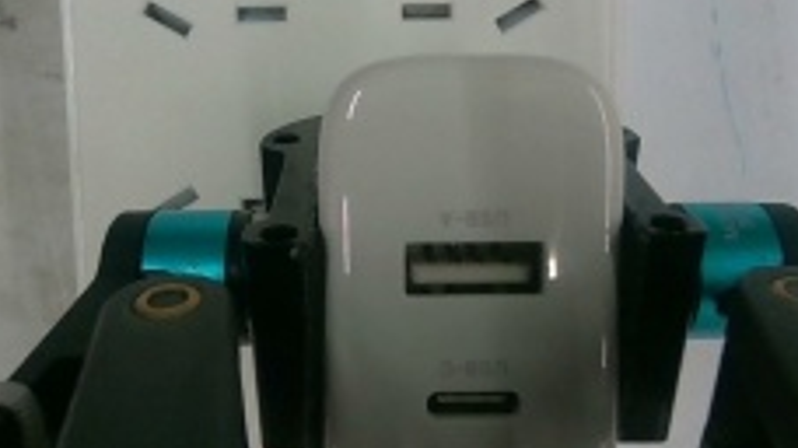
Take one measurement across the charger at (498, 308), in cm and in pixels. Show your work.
True size ≈ 3.4 cm
Edges: (327, 308), (614, 308)
Size in the image = 614 - 327 = 287 px
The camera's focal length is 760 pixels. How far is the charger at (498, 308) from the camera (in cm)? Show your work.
Depth = focal length · true size / size in the image = 760 · 3.4 / 287 = 9.0 cm
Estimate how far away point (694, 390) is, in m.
0.150
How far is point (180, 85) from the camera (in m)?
0.113
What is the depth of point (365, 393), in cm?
9.1
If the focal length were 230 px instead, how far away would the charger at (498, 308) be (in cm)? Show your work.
Depth = focal length · true size / size in the image = 230 · 3.4 / 287 = 2.7 cm
